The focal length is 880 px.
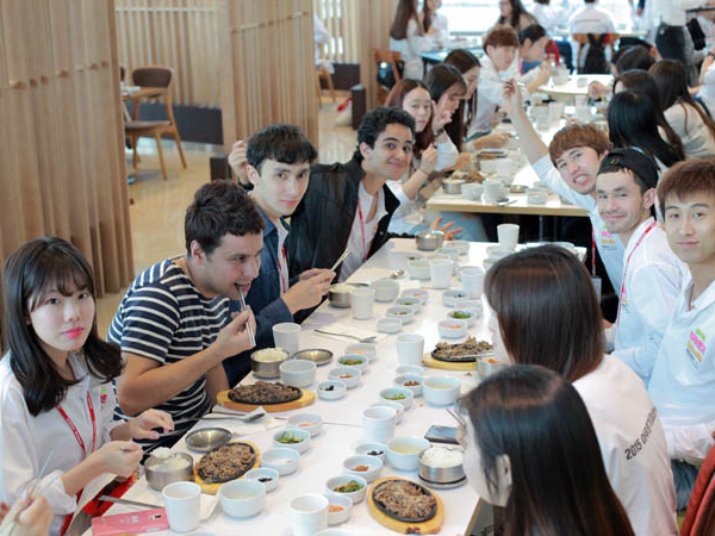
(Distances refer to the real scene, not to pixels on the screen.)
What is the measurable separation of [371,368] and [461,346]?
1.05 ft

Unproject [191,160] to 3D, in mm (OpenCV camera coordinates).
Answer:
(-1817, -1179, 9597)

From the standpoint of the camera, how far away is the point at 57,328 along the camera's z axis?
2.14 metres

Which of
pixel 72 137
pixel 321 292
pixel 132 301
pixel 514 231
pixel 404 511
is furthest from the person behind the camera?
pixel 72 137

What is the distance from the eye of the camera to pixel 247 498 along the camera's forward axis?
6.61ft

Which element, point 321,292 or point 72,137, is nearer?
point 321,292

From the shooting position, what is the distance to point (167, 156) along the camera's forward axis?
9.83 meters

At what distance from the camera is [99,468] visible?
2087 mm

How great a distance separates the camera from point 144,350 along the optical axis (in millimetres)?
2576

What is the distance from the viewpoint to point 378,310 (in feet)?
11.1

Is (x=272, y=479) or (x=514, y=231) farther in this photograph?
(x=514, y=231)

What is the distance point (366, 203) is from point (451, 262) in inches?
27.1

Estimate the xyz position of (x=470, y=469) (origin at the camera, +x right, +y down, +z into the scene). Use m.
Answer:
(0.20, 0.35, 1.54)

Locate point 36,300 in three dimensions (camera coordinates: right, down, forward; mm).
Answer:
(-780, 80, 2132)

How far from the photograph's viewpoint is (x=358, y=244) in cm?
412

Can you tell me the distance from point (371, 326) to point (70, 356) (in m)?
1.21

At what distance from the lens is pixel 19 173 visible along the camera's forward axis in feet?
15.4

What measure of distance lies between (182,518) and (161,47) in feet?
27.5

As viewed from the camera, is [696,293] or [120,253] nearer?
[696,293]

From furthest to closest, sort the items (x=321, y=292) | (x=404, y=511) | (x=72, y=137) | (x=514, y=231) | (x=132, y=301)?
(x=72, y=137), (x=514, y=231), (x=321, y=292), (x=132, y=301), (x=404, y=511)

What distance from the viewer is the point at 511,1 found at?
36.6 feet

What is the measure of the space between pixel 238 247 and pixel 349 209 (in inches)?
54.2

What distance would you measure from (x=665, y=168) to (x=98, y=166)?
338 cm
